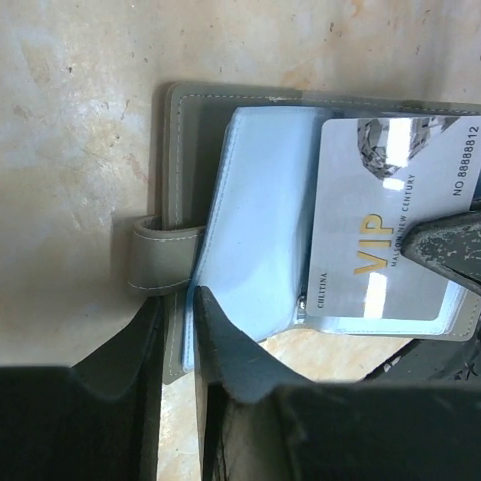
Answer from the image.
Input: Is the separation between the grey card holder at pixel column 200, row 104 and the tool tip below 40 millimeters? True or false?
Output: False
